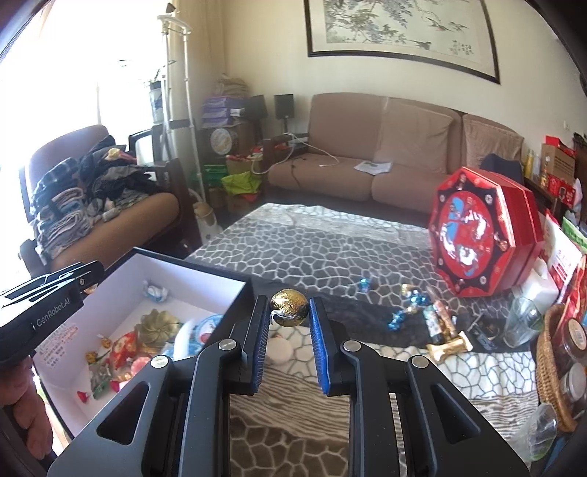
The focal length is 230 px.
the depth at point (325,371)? Roughly 2.8 inches
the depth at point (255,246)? Roughly 23.2 inches
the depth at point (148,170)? Roughly 37.4 inches
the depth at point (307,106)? Roughly 65.7 inches
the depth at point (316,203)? Roughly 49.2 inches
